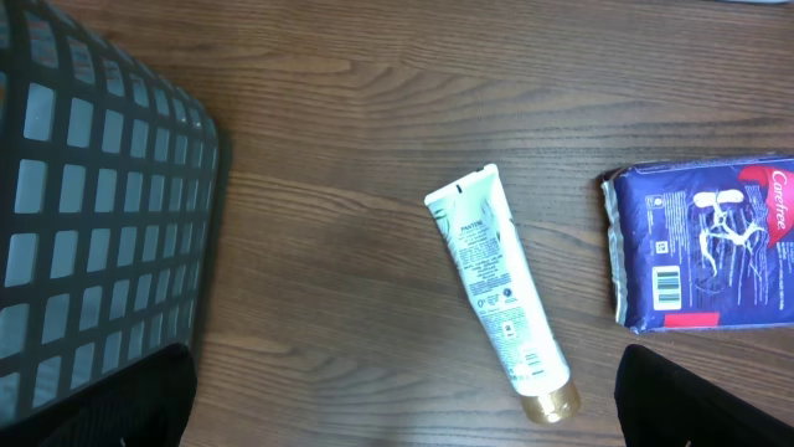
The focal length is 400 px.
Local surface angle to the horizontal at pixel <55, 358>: 85°
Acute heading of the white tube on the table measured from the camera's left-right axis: 66°
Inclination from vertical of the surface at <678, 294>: 85°
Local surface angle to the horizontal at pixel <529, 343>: 5°
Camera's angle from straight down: 9°
